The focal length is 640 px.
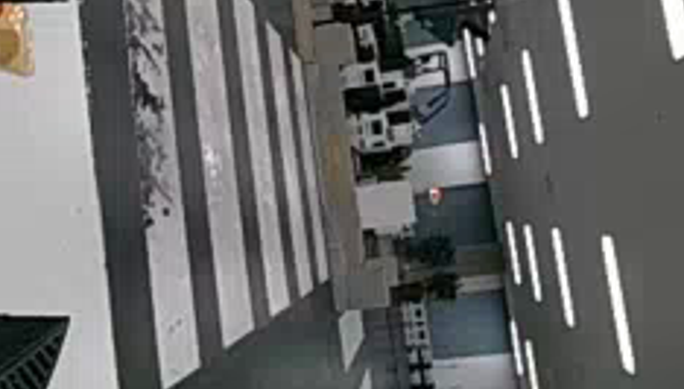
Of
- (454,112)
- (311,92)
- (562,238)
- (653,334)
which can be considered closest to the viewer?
(653,334)

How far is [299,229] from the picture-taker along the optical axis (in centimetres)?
521.7

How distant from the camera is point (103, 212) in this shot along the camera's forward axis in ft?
6.823

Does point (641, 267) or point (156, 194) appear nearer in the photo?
point (156, 194)

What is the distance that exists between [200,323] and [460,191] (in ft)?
38.481

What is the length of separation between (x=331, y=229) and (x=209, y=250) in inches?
150.47

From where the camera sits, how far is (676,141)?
4.226 meters

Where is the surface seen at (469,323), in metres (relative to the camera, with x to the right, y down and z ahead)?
(2.702, 2.765, 14.196)

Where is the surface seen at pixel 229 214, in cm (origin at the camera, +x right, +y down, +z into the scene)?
(-61.5, 10.9, 341.2)

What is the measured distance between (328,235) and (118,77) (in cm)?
453.1

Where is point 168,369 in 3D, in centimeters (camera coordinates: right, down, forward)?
(-67.2, 67.2, 242.9)

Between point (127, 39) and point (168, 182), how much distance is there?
0.616 m

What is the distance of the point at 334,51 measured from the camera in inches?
268.18

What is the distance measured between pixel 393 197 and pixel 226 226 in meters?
5.714

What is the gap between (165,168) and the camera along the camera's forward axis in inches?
103.69

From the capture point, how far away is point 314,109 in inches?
268.87

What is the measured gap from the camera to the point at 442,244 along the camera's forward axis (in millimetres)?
14186

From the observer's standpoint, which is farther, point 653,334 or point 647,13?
point 653,334

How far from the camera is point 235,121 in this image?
376.6 centimetres

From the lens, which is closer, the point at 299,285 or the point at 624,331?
the point at 299,285

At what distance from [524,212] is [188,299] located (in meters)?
8.806

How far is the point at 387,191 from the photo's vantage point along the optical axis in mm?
8861

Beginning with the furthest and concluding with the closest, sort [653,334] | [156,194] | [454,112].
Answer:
[454,112] > [653,334] > [156,194]
